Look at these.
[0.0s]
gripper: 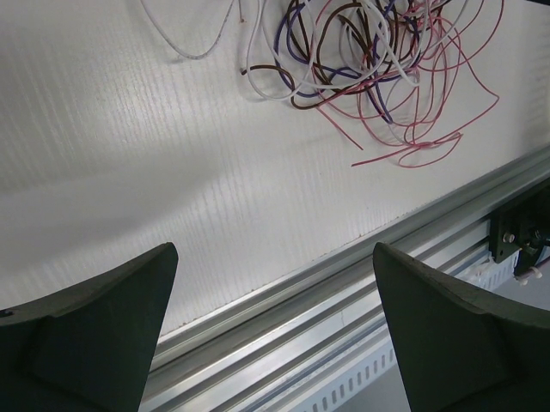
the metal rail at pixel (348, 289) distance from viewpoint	11.3 inches
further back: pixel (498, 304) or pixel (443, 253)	pixel (443, 253)
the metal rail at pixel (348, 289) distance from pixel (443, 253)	5.2 inches
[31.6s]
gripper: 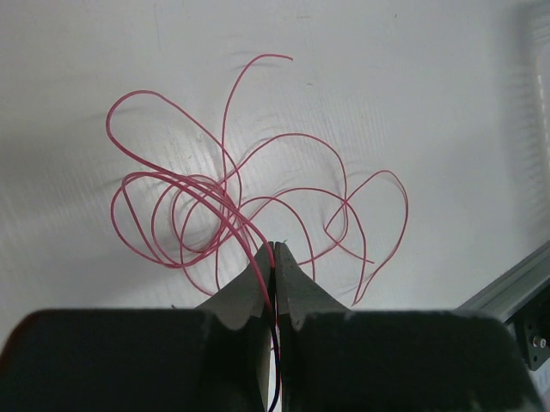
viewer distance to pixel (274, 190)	8.5 inches
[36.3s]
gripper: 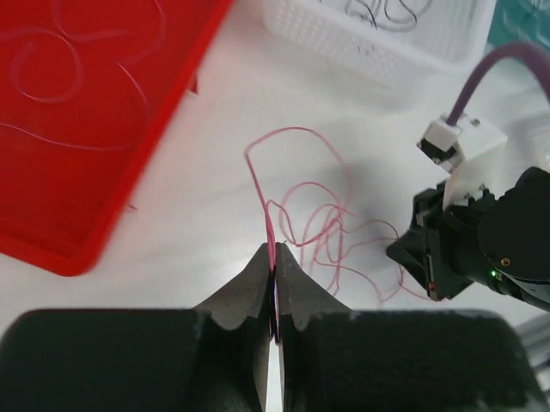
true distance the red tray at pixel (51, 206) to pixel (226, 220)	7.0 inches
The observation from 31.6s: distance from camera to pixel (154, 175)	7.4 inches
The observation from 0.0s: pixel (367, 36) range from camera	8.7 inches
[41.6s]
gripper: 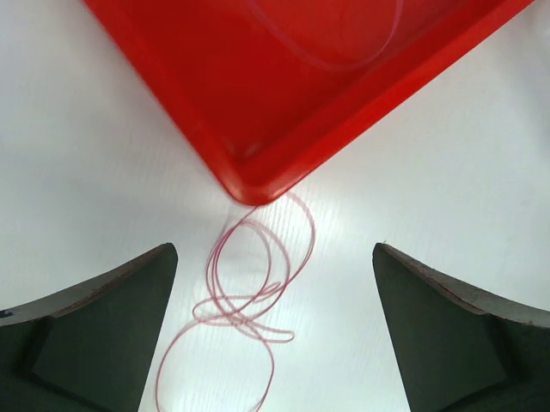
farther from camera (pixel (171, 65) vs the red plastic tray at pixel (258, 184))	pixel (171, 65)
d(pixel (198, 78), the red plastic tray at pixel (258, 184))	4.4 inches
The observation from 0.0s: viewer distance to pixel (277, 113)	8.2 inches
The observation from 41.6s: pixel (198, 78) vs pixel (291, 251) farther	pixel (291, 251)
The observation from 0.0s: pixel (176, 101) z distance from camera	7.0 inches
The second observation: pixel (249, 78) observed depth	8.1 inches
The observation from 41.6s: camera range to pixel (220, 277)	11.0 inches
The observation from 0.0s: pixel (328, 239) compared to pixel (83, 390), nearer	pixel (83, 390)
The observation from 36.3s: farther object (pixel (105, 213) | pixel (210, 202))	pixel (210, 202)
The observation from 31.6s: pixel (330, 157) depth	9.1 inches
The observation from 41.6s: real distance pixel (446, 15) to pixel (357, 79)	4.1 inches
